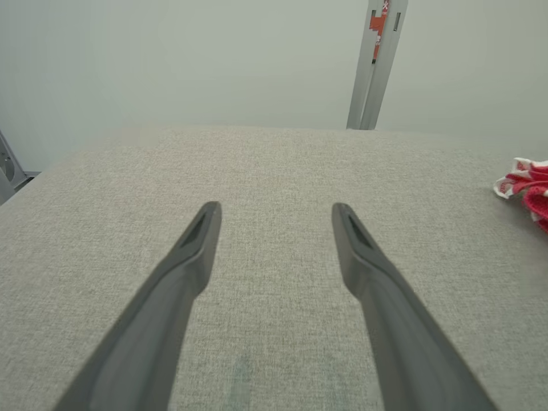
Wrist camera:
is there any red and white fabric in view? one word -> Yes
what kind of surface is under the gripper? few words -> A flat, speckled grey-beige surface
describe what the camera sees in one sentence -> Two dark grey gripper fingers reach over a mostly empty, speckled grey-beige surface, with a bit of red and white fabric at the right edge and a pale wall with a grey metal post behind.
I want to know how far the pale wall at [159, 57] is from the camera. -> about 62.3 cm
